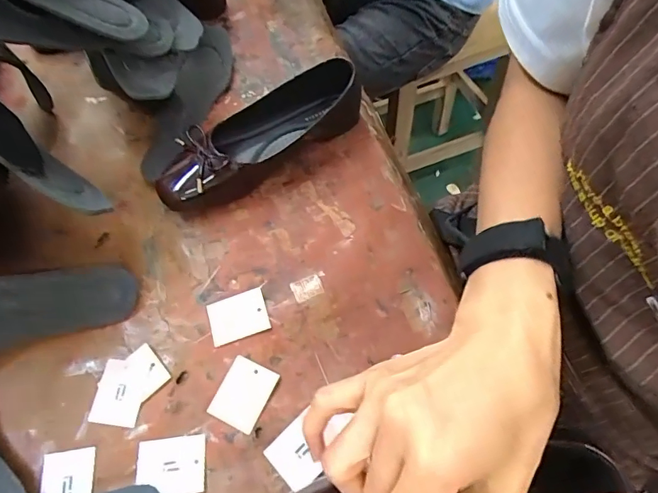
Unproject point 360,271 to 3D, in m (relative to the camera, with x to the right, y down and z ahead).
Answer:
(0.029, 0.023, 0.415)

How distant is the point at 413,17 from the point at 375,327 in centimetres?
53.0

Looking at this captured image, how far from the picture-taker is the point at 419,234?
0.434m

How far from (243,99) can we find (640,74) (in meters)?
0.426

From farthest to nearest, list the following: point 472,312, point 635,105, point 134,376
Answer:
1. point 134,376
2. point 472,312
3. point 635,105

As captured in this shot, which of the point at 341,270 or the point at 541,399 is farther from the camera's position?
the point at 341,270

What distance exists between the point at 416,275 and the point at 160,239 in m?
0.249

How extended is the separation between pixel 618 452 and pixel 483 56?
775 millimetres

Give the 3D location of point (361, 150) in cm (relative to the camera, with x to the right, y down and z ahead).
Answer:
(3.5, -10.3, 48.8)

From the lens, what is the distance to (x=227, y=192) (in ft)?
1.512

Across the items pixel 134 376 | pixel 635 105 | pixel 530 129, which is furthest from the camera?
pixel 134 376

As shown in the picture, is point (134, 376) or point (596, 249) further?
point (134, 376)

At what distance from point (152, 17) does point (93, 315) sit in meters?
0.305

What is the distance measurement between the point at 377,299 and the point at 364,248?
0.166ft

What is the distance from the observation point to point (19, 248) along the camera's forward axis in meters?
0.444

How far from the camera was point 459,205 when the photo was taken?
0.507 metres

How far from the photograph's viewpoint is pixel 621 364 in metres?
0.280

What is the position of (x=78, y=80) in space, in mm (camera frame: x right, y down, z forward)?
(-310, -206, 564)

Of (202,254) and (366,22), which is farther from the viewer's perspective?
(366,22)

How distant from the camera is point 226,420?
358mm

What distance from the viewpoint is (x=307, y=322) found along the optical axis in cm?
39.6

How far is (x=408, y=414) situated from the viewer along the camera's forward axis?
0.642 feet

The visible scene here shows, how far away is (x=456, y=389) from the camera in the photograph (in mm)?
204
